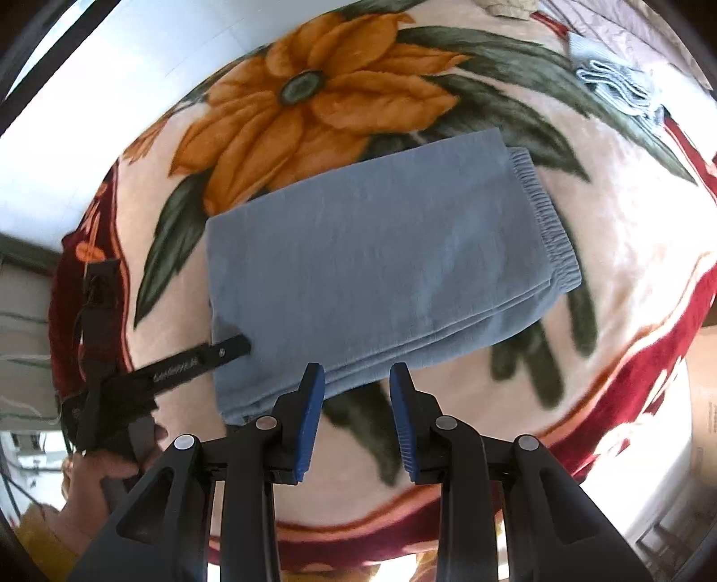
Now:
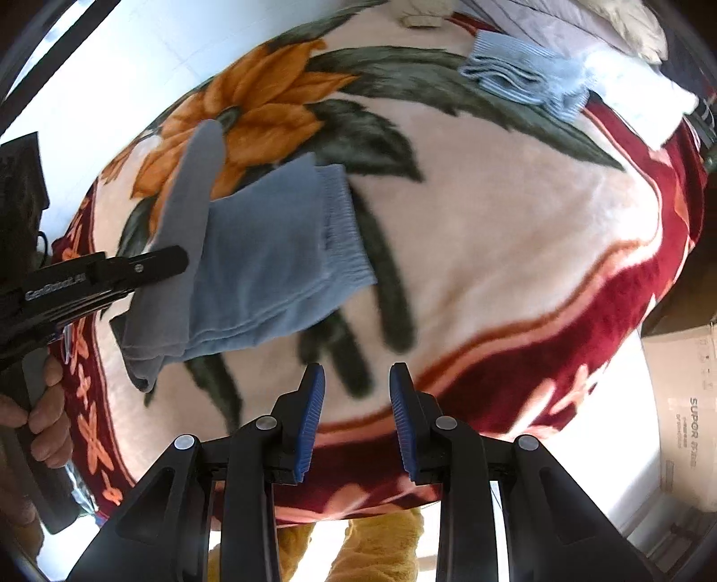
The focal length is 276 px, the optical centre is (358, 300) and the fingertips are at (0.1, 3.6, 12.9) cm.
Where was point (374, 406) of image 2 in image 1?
[560, 412]
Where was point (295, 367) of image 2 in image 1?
[486, 384]
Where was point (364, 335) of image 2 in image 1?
[558, 341]
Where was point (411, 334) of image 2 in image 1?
[596, 337]
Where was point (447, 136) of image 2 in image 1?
[592, 138]
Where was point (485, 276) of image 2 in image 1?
[638, 279]
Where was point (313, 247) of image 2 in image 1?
[533, 243]
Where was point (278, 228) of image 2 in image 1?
[471, 214]
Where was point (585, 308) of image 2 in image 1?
[685, 307]
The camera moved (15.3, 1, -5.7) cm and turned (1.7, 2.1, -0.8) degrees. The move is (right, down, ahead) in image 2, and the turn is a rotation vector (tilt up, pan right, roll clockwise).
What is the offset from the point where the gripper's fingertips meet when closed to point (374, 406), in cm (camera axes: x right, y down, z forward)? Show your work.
Match in image 1: (560, 412)
Lens distortion: too large to triangulate
Estimated depth ≈ 23.8 cm
Right of the camera ≈ 1.4 cm
Down from the camera ≈ 9.6 cm
Offset = (right, down, depth) − fingertips = (1.4, 9.6, 23.8) − (0.1, 3.6, 12.9) = (1.3, 6.0, 10.9) cm
Between the fingers? no
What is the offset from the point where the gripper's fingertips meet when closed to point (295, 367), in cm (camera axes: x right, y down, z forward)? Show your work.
Match in image 1: (486, 384)
Lens distortion: too large to triangulate
Estimated depth ≈ 25.1 cm
Right of the camera ≈ -5.9 cm
Down from the camera ≈ 6.3 cm
Offset = (right, down, depth) − fingertips = (-5.9, 6.3, 25.1) − (0.1, 3.6, 12.9) = (-6.0, 2.7, 12.2) cm
Between the fingers? no
